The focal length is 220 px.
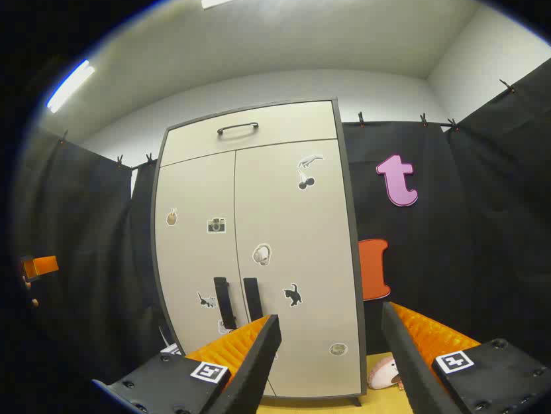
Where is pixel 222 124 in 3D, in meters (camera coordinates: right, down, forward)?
(-0.168, -0.276, 0.582)

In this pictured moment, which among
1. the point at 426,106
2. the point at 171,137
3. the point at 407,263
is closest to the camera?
the point at 171,137

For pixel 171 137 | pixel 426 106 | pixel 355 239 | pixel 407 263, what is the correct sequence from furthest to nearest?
pixel 426 106, pixel 407 263, pixel 171 137, pixel 355 239

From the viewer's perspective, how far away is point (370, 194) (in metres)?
0.969

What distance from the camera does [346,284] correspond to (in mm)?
398

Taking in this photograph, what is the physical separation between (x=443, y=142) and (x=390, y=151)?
37.6cm

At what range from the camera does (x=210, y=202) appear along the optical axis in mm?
528

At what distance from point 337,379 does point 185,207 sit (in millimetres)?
646

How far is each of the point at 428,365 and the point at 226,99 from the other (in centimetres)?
223.2

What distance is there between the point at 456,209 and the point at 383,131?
0.648 meters

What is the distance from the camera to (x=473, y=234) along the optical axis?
76.4 cm

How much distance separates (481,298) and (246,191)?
1.284 metres

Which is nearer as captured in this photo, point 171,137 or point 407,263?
point 171,137

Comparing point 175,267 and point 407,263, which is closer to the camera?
point 175,267

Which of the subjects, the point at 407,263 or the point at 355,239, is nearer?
the point at 355,239

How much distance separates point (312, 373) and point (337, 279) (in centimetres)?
30.2

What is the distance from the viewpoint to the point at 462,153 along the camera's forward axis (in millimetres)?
853

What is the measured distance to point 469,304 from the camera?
2.234 ft

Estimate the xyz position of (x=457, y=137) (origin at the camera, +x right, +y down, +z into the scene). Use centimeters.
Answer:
(106.3, -52.8, 88.5)

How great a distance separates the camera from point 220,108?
177.2 cm

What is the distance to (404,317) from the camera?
100 millimetres

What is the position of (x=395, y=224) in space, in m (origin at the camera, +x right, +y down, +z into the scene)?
(0.570, 0.090, 0.903)

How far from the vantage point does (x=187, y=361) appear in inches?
2.84
